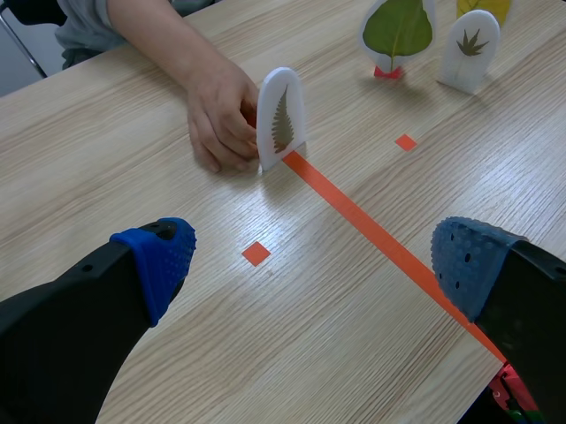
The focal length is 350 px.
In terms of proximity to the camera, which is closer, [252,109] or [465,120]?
[252,109]

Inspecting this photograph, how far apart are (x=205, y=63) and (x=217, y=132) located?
9.2cm

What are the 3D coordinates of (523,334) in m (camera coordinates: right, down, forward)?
(0.057, 0.028, 0.083)

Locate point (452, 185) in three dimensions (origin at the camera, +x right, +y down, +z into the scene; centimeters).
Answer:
(17.6, -3.5, 36.7)

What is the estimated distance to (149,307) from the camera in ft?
0.325

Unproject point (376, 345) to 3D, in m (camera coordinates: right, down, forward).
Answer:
(0.076, 0.106, 0.290)

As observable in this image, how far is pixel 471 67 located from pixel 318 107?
0.194 m

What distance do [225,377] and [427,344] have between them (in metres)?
0.170

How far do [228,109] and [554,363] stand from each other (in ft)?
1.085

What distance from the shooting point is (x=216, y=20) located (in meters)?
0.513

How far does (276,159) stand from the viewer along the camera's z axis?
0.379 metres

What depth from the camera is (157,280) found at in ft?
0.327

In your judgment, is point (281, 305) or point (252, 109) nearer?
point (281, 305)

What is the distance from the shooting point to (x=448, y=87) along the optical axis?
1.443 feet

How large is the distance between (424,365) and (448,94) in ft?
1.082

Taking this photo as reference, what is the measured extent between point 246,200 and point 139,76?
24.7cm

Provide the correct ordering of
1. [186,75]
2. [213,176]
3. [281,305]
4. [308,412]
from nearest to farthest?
[308,412] → [281,305] → [213,176] → [186,75]

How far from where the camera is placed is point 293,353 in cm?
28.7

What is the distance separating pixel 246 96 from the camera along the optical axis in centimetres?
37.7

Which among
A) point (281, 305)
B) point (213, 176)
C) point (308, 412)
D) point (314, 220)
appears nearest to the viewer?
point (308, 412)

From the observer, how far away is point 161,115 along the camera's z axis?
421 mm

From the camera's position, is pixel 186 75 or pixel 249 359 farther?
pixel 186 75

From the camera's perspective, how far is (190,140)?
15.74 inches
